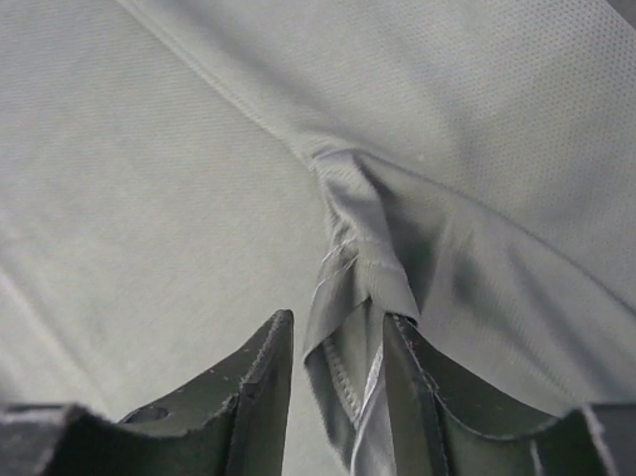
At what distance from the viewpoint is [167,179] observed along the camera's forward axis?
0.660ft

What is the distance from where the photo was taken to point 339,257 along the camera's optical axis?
0.569 feet

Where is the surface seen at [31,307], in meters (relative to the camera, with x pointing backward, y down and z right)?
(-0.237, 0.033, -0.136)

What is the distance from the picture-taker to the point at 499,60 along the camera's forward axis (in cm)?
15.4

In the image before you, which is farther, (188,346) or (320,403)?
(188,346)

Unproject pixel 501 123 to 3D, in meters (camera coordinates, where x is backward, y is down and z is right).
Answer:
(-0.156, -0.037, 0.059)

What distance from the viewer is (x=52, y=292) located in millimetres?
232

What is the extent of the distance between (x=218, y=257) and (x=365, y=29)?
0.331ft

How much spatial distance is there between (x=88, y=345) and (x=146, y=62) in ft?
0.42

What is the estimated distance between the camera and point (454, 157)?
0.16 meters

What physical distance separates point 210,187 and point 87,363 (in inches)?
4.30

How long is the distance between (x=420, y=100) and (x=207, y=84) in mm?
81

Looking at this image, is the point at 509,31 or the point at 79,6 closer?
the point at 509,31

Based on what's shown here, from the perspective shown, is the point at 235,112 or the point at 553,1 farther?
the point at 235,112

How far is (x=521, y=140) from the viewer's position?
155 mm

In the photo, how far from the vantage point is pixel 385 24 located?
0.537ft

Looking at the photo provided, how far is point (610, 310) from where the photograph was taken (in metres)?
0.15

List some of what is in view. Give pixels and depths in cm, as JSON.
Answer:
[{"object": "shirt", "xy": [124, 203], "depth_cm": 21.0}]
